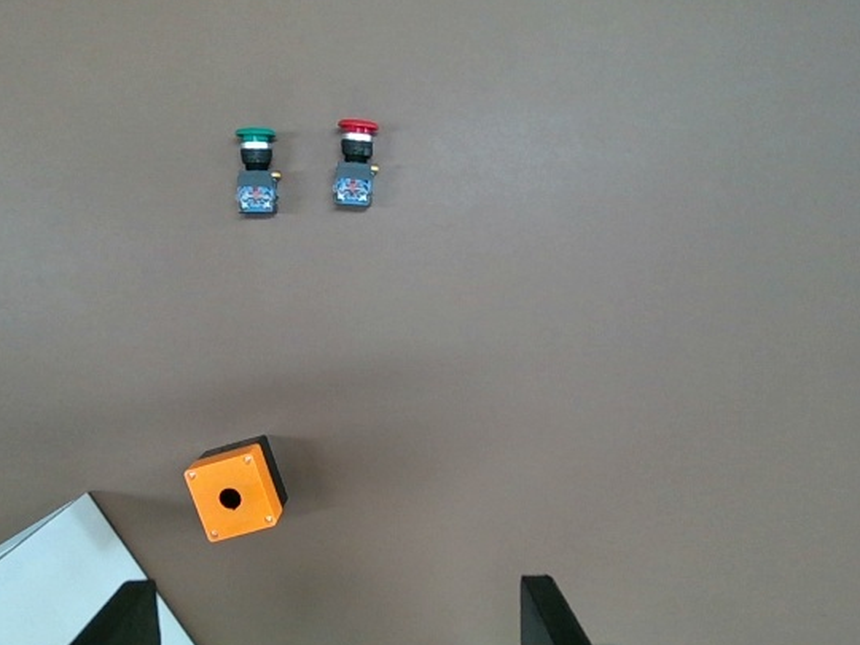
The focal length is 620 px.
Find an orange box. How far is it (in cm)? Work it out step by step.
Position in the image: (234, 481)
Edges: (195, 504), (279, 475)
Size in the image = √((279 − 195)² + (504 − 475)²) = 89 px
Physical size ≈ 8.7 cm
Depth = focal length × physical size / size in the image = 620 × 8.7 / 89 = 60.6 cm
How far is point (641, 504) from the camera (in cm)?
64.8
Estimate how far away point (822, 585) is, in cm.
65.3
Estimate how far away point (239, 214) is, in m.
0.62
